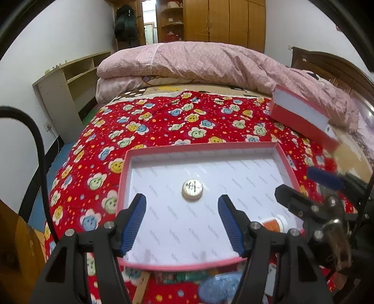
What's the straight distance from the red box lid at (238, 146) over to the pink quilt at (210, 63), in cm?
54.0

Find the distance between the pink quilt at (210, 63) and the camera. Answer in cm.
55.7

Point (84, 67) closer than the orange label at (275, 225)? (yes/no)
No.

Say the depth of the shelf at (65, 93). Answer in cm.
79.1

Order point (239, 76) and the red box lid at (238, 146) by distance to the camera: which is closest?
red box lid at (238, 146)

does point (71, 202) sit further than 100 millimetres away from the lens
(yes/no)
Yes.

